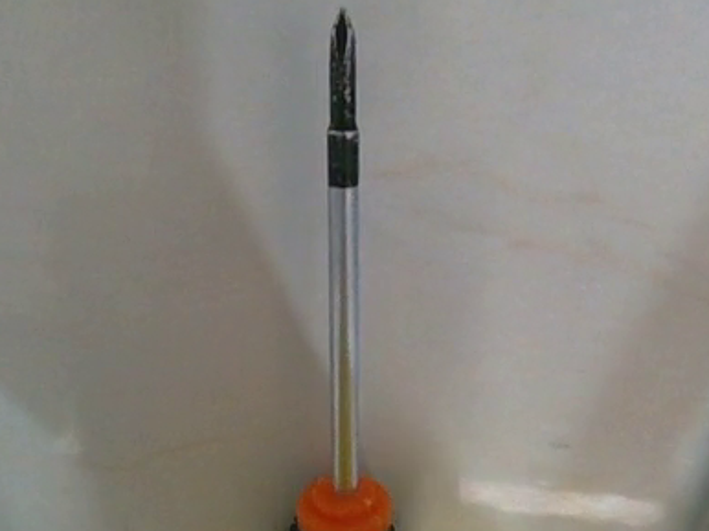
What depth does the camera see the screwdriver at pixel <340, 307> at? Roughly 7.9 cm from the viewpoint.
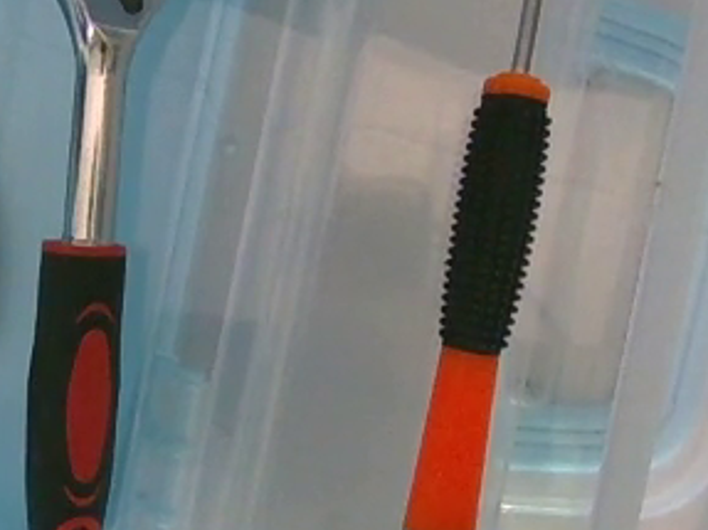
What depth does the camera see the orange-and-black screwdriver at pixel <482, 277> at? Roughly 16.3 cm from the viewpoint.
